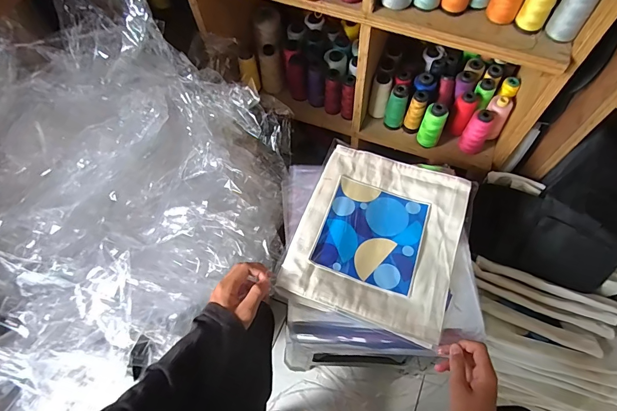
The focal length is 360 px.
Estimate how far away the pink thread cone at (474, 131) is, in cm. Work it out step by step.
Opposite edges: (487, 109), (465, 153)
Real span ≈ 10.9 cm
Span in pixels = √((487 - 465)² + (153 - 109)²) = 49 px
Depth = focal length · real span / span in pixels = 360 · 10.9 / 49 = 80.1 cm
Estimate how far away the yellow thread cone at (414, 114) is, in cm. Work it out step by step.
Opposite edges: (424, 90), (407, 132)
Real span ≈ 10.3 cm
Span in pixels = √((424 - 407)² + (132 - 90)²) = 45 px
Depth = focal length · real span / span in pixels = 360 · 10.3 / 45 = 82.4 cm
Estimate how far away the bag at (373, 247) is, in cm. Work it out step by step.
Opposite edges: (280, 264), (463, 328)
Real span ≈ 30.1 cm
Span in pixels = √((463 - 280)² + (328 - 264)²) = 194 px
Depth = focal length · real span / span in pixels = 360 · 30.1 / 194 = 55.9 cm
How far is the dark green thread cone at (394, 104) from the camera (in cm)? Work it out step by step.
Opposite edges: (402, 85), (390, 129)
Real span ≈ 10.6 cm
Span in pixels = √((402 - 390)² + (129 - 85)²) = 46 px
Depth = focal length · real span / span in pixels = 360 · 10.6 / 46 = 83.0 cm
